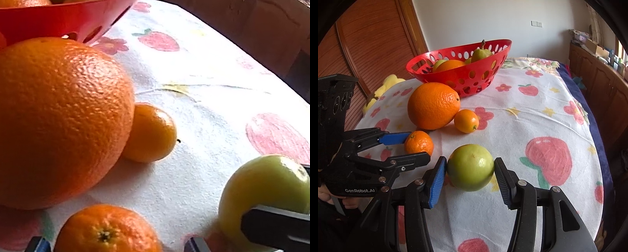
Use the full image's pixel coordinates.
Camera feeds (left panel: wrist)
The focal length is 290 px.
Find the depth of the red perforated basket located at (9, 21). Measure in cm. 11.3 centimeters
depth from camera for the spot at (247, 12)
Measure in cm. 130.4 centimeters
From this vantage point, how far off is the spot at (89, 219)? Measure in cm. 10.6 centimeters
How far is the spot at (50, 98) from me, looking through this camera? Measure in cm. 10.2 centimeters
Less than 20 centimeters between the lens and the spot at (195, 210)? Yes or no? yes
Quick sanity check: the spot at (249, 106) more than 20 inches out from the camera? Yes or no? no
